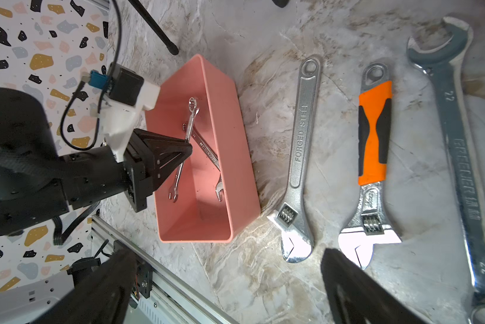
[request] For the next grasp on the orange-and-black-handled adjustable wrench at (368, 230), shift left or shift right?
[reply] Right
[request] Find the left/right offset of the big chrome open-end spanner at (439, 62) relative to the tips of the gripper.
[reply] Right 19.2 cm
[request] For the hand to aim right at the big chrome open-end spanner at (439, 62), up or down according to its camera?
[reply] Up
[request] From where this photo was taken, how far away is the orange-and-black-handled adjustable wrench?
[reply] 20.9 cm
[request] How much further along its pointing direction must the tool tip go to reach the level of the big chrome open-end spanner at (439, 62)?
[reply] 13.5 cm
